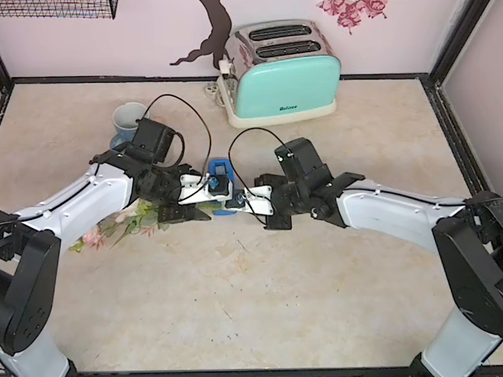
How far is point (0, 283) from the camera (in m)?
0.48
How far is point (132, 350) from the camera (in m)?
0.81
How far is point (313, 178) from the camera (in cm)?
74.3
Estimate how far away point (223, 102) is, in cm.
114.9
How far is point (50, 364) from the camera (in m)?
0.61
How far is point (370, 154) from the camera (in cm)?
108.0
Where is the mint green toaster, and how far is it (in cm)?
(286, 71), 101.0 cm
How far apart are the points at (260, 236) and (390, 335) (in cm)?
29.1
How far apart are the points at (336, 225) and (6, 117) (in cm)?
86.2
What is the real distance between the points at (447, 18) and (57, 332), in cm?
115.6
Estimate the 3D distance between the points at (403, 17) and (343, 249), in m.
0.61
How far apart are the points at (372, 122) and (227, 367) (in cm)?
67.1
